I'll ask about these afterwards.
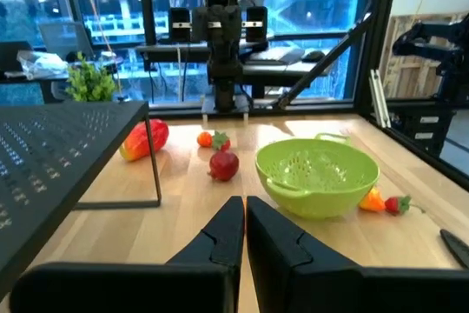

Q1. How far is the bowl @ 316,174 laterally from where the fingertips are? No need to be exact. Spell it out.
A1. Thirteen centimetres to the right.

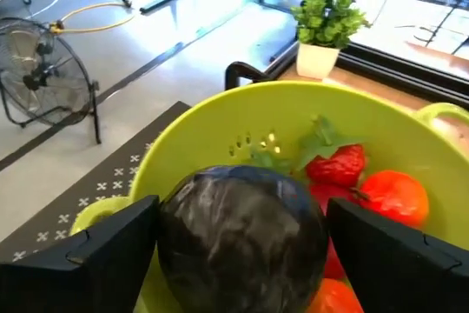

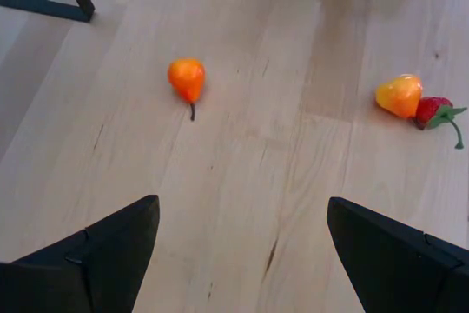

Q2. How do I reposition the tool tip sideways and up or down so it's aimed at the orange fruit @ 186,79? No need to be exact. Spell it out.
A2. Three centimetres to the left and four centimetres up.

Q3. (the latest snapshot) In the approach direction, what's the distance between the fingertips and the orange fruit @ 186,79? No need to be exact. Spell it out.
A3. Fourteen centimetres.

